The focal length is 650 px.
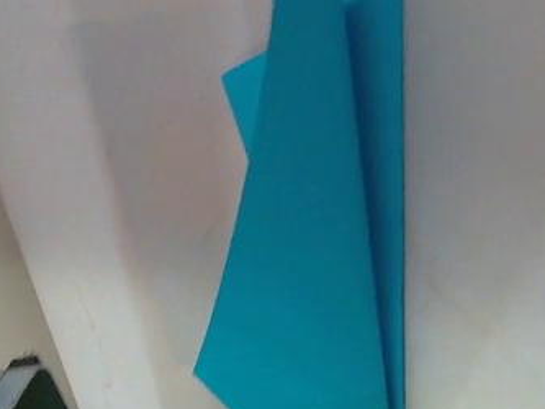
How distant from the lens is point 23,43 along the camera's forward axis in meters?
0.420

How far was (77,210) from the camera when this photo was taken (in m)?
0.433

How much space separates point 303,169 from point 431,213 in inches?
1.23

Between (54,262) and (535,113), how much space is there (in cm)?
49.6

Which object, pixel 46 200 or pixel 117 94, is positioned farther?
pixel 46 200

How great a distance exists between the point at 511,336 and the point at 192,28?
147 mm

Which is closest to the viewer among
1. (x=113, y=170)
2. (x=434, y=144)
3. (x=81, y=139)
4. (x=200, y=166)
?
(x=434, y=144)

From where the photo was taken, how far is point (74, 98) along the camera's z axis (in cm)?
36.4

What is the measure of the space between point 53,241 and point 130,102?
27.1 cm

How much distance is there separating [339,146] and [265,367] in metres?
0.062

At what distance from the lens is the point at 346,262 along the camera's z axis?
15.7 centimetres

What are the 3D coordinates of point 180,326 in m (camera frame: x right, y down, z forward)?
(-0.045, 0.061, 0.324)

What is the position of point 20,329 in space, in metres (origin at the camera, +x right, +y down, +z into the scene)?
(-0.261, 0.132, 0.694)

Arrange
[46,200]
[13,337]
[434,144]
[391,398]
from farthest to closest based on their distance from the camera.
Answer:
[13,337]
[46,200]
[391,398]
[434,144]

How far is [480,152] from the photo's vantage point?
0.426 feet

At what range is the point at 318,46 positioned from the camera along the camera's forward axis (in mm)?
144

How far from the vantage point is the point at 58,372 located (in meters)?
0.701

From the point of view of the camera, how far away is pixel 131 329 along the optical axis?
406mm

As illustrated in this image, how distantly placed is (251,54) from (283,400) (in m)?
0.101

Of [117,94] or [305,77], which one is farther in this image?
[117,94]

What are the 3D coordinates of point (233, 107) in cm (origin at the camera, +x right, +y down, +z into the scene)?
(-1.2, -3.1, 21.3)

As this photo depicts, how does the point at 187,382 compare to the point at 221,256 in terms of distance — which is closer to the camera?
the point at 221,256

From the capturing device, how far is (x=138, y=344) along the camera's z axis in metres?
0.406
